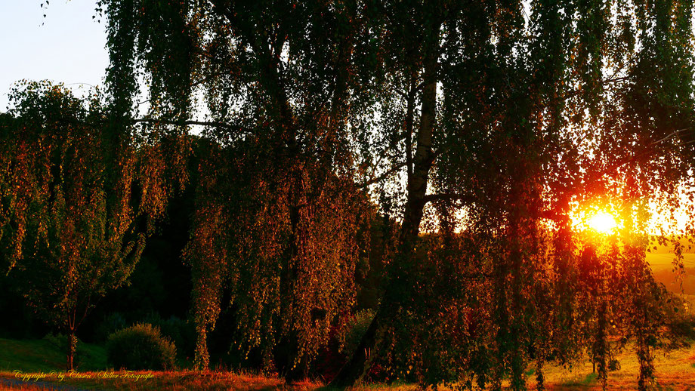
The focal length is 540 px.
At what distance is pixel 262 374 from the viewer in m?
14.0

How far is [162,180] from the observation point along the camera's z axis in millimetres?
9234

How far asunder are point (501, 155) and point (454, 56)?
135 cm

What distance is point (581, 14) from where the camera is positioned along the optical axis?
5.66m

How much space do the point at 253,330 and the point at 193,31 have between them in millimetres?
4898

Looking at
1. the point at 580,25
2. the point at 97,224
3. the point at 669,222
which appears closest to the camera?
the point at 580,25

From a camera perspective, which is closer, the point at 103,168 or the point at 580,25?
the point at 580,25

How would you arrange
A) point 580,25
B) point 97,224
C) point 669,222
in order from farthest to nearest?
point 97,224 → point 669,222 → point 580,25

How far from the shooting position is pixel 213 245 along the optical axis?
8930 mm

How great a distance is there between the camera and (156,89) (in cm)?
820

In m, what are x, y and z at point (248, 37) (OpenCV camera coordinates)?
(-1.43, -2.28, 7.72)

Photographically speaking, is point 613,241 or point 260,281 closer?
point 613,241

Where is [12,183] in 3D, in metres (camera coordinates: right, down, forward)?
(-5.15, -0.18, 8.23)

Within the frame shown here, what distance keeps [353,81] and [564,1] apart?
2712 mm

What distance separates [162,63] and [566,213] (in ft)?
19.8

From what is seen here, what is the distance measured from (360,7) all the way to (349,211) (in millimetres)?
3169

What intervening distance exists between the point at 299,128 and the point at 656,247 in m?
4.84

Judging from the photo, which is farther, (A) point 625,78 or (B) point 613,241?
(A) point 625,78

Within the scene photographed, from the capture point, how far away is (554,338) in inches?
256

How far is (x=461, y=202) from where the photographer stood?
6969 mm

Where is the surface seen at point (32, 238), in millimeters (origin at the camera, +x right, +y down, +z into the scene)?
(-10380, 1405, 17641)

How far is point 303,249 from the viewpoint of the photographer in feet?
27.0

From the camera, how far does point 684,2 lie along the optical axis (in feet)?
24.2
